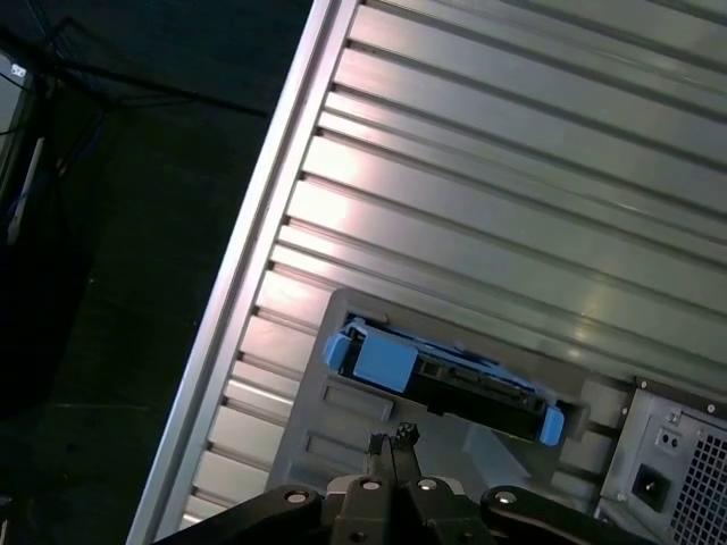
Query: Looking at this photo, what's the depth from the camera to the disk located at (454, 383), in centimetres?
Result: 21.7 cm
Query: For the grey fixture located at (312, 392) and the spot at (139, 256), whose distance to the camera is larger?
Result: the spot at (139, 256)
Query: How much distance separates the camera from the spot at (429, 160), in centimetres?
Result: 37.4 cm
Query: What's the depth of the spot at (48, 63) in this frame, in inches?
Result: 34.5 in
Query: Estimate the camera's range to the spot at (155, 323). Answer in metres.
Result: 1.180 m
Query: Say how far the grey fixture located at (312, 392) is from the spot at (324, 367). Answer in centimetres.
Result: 2.2 cm
